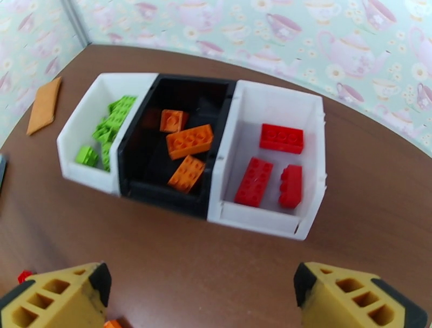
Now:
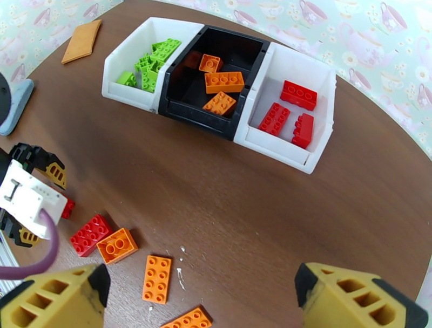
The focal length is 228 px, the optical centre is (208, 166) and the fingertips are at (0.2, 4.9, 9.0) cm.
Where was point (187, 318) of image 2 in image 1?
out of view
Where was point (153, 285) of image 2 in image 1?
out of view
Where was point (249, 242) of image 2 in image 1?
[241, 322]
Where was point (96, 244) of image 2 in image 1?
out of view
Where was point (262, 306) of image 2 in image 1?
out of view
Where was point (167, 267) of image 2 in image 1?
out of view
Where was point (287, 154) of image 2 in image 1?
[273, 225]
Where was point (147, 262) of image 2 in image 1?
out of view
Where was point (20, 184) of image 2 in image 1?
out of view
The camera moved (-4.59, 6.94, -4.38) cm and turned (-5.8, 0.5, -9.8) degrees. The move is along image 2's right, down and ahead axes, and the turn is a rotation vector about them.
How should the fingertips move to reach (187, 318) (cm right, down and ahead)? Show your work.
Same point in image 1: out of view, so can't triangulate
Estimated depth ~ 23.5 cm
Right of the camera ~ -2.6 cm
Down from the camera ~ 19.3 cm
Offset = (right, down, depth) - fingertips = (-2.6, 19.3, 23.5) - (0.2, 4.9, 9.0) = (-2.8, 14.4, 14.5) cm
Between the fingers? no
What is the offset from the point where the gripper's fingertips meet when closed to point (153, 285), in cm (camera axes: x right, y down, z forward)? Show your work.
Same point in image 1: out of view, so can't triangulate
Estimated depth ~ 25.4 cm
Right of the camera ~ -7.1 cm
Down from the camera ~ 15.3 cm
Offset = (right, down, depth) - fingertips = (-7.1, 15.3, 25.4) - (0.2, 4.9, 9.0) = (-7.3, 10.4, 16.4) cm
Between the fingers? no
